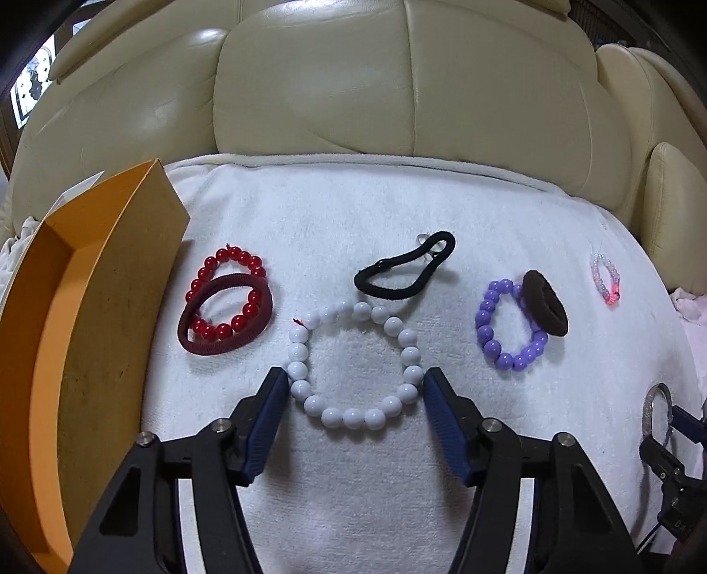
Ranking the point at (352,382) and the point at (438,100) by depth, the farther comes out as the point at (438,100).
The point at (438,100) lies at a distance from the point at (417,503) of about 0.33 metres.
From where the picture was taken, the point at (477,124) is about 0.23 metres away.
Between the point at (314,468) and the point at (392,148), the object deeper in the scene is the point at (392,148).
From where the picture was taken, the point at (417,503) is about 0.09 metres away.
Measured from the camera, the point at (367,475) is 0.10 metres away.
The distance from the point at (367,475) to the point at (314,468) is 0.02 metres.
